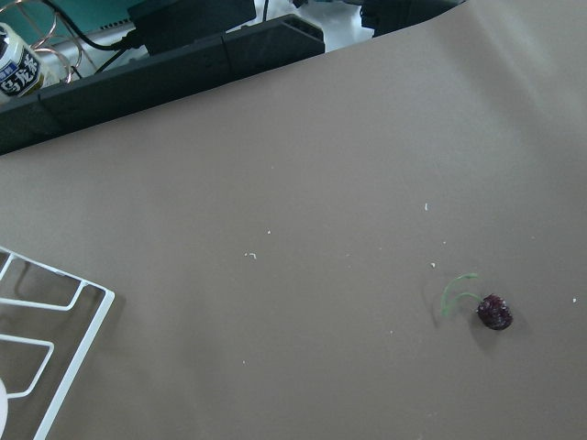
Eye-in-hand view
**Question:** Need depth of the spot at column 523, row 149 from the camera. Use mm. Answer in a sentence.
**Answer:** The spot at column 523, row 149 lies at roughly 408 mm from the camera.

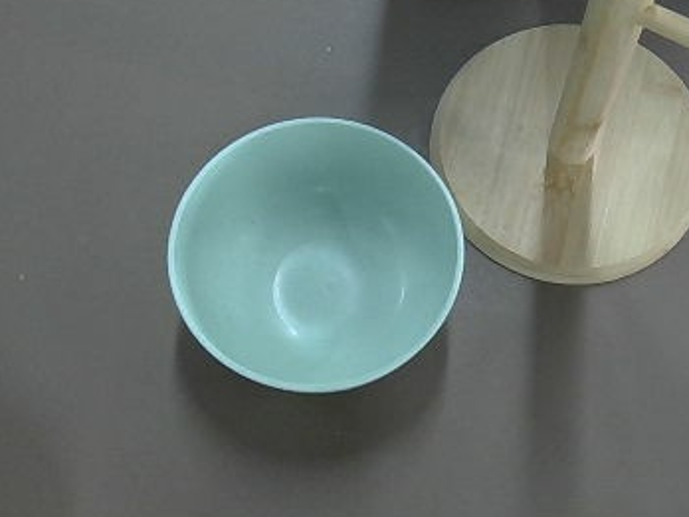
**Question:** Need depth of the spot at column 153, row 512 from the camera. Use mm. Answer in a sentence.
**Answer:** The spot at column 153, row 512 lies at roughly 441 mm from the camera.

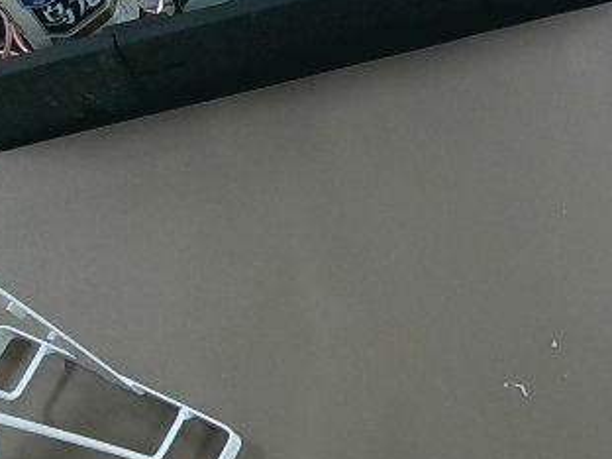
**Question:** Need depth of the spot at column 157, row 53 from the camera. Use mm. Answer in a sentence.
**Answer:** The spot at column 157, row 53 lies at roughly 467 mm from the camera.

